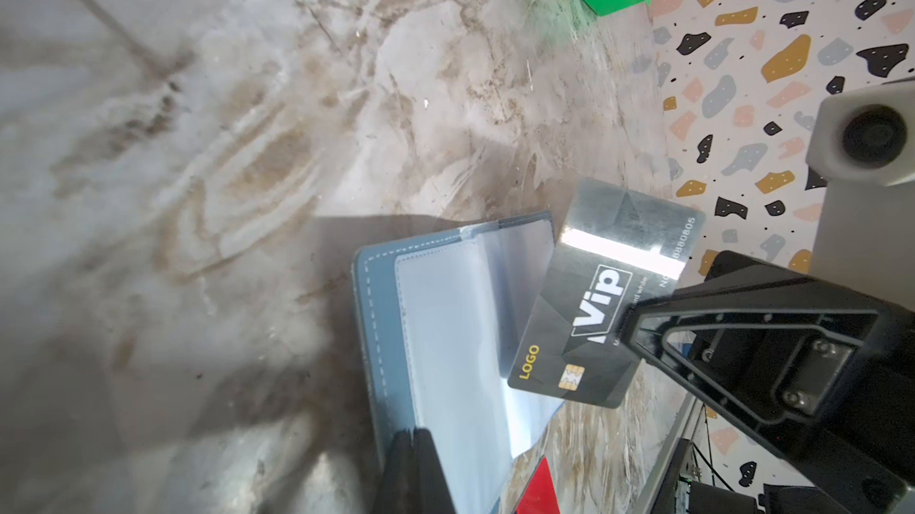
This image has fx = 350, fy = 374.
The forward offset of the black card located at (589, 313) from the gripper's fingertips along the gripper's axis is 5cm.
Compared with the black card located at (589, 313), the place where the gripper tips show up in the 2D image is lower.
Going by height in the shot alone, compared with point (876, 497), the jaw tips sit higher.
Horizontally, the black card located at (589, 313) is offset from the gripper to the right.
